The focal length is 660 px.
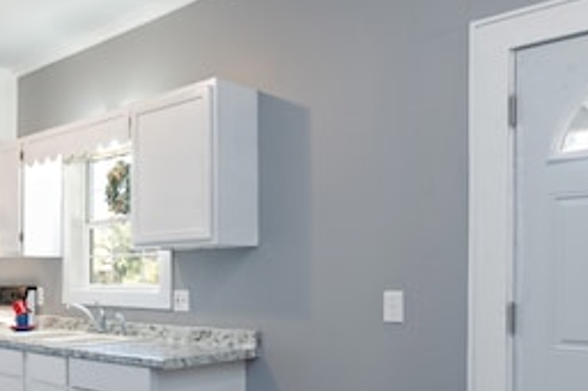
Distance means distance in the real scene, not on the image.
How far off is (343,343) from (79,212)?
2.17 metres

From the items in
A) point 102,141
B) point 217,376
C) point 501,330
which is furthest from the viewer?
point 102,141

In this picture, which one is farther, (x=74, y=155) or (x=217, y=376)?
(x=74, y=155)

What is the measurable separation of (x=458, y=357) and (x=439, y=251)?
1.37 feet

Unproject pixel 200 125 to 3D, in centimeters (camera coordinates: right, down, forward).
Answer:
(-46, -32, 318)

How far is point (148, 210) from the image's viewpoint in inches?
132

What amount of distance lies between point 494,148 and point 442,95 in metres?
0.32

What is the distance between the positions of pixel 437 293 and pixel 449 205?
0.34 metres

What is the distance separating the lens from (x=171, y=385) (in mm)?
2821

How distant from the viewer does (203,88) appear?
3.20 m

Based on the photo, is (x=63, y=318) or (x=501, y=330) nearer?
(x=501, y=330)

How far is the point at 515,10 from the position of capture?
2717 mm

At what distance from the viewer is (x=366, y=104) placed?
3047 mm

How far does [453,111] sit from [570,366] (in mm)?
1034

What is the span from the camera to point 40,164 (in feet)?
13.9

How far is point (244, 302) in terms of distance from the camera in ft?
10.8

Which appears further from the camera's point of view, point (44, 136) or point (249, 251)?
point (44, 136)

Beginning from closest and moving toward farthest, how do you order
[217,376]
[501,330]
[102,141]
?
[501,330] < [217,376] < [102,141]

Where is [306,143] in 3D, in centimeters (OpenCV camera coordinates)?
(3, -22, 320)

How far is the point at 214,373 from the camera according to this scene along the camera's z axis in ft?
10.1

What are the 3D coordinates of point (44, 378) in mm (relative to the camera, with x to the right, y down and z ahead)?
(-1295, 945, 3185)

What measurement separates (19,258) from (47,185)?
0.72m

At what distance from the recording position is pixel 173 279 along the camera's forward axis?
11.8ft
